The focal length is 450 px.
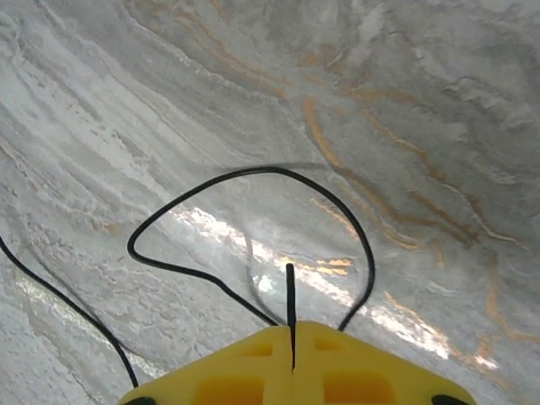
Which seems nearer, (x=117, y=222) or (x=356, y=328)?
(x=356, y=328)

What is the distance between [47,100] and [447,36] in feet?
0.447

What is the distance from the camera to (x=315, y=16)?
0.121 metres

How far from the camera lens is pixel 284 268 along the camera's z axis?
0.468 ft

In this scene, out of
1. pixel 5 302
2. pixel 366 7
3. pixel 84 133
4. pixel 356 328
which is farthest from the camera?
pixel 5 302

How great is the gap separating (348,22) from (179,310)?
0.366 feet

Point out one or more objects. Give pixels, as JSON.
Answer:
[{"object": "loose black cable", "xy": [252, 172]}]

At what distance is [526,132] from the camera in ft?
0.356

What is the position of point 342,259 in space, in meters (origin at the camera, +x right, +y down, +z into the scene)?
(0.022, 0.017, 0.135)

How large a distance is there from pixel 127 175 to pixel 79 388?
0.318ft

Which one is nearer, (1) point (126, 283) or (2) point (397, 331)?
(2) point (397, 331)

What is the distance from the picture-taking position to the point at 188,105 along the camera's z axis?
0.465ft

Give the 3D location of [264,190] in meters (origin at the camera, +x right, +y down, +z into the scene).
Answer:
(-0.002, -0.004, 0.139)

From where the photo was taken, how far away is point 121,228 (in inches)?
6.42

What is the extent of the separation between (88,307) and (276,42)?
124 mm

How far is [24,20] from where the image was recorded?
0.157m

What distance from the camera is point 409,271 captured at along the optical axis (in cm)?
12.8

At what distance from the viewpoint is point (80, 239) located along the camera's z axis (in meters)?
0.172
